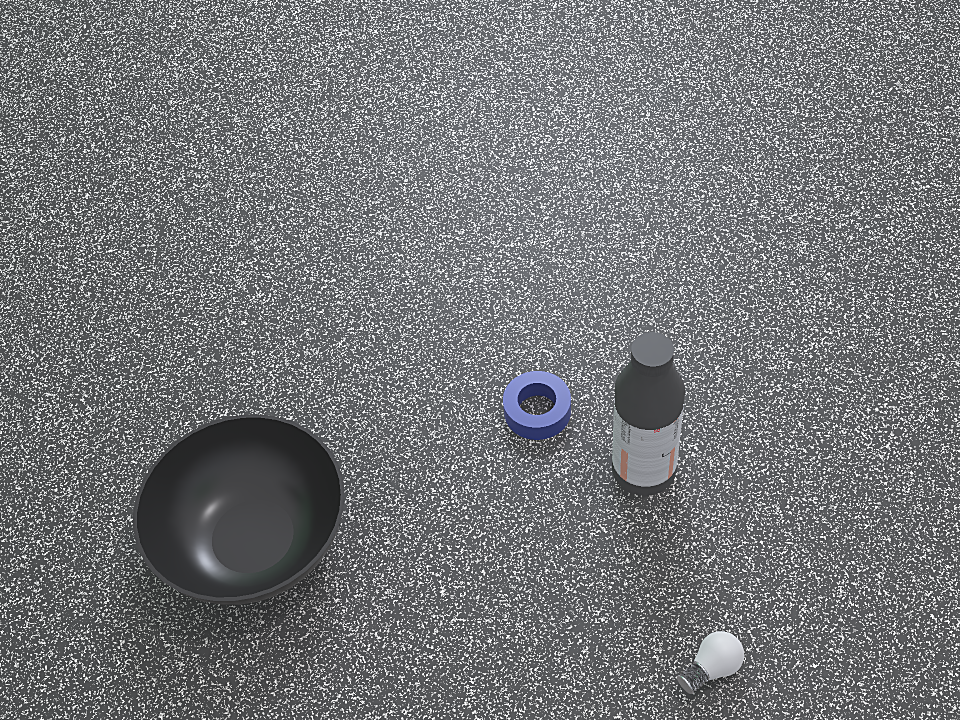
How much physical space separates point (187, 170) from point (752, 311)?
56.0 centimetres

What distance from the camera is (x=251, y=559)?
1053 mm

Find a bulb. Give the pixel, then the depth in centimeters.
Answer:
(713, 661), 95.6 centimeters

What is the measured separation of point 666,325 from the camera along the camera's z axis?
1.164 meters

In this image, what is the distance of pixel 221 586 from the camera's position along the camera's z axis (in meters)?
1.033

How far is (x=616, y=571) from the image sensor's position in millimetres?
1032

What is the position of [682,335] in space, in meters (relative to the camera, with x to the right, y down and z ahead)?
(0.175, -0.021, 1.157)

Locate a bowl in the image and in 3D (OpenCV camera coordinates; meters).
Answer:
[239,509], at (-0.194, 0.120, 1.080)

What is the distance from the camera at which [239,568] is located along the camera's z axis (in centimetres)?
104.9

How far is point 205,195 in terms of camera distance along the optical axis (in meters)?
1.288

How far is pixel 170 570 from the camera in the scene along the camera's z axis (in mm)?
1022

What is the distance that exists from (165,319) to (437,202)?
27.4cm

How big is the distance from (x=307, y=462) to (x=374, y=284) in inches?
8.25

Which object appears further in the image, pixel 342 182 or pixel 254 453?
pixel 342 182

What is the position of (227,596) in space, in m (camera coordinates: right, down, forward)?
(-0.191, 0.179, 1.017)

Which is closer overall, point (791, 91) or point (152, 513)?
point (152, 513)

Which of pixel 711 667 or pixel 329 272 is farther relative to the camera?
pixel 329 272

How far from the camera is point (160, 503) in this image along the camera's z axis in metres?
1.053

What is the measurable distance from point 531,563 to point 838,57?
63.7 centimetres
